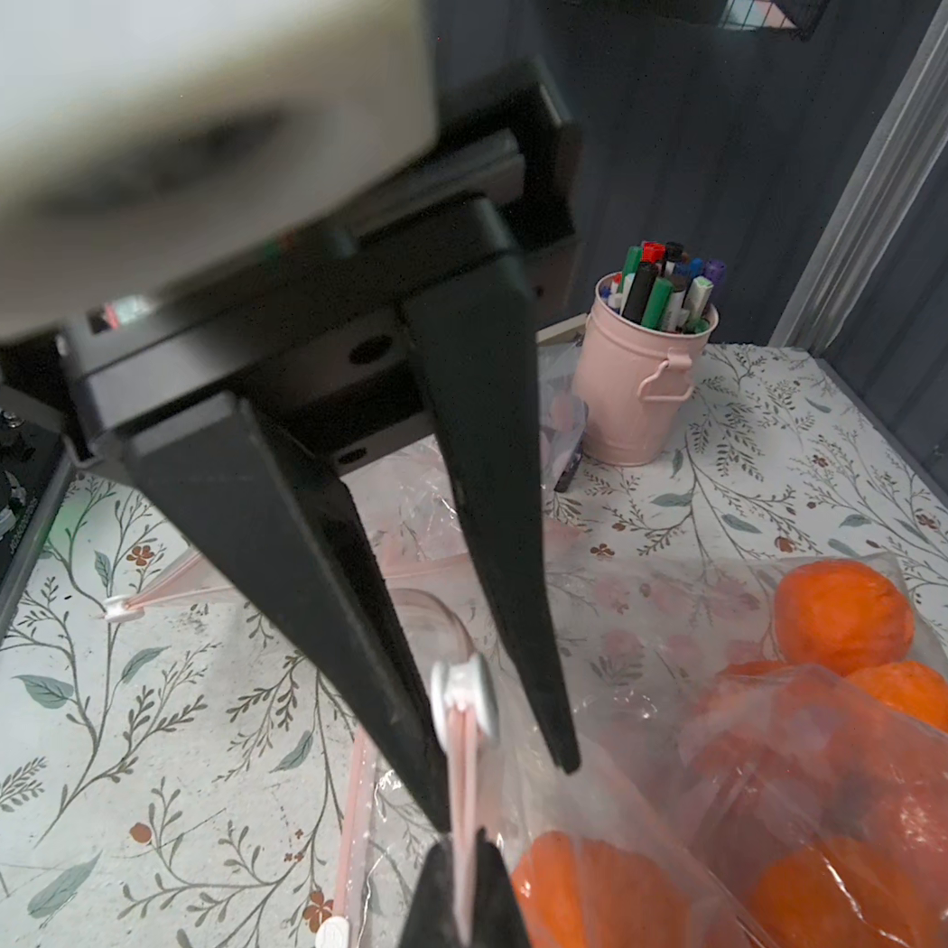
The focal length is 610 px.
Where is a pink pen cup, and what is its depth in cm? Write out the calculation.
Position in the image: (631, 377)
Edge pixels: (577, 367), (691, 391)
Apparent size = √((691 − 577)² + (391 − 367)²) = 116 px
Real size ≈ 8.9 cm
Distance = focal length × real size ÷ apparent size = 610 × 8.9 ÷ 116 = 46.8 cm
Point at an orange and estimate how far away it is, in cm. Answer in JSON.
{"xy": [841, 611], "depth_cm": 35.2}
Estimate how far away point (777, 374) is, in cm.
65.1
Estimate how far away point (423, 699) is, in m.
0.116
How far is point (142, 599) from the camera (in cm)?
36.7
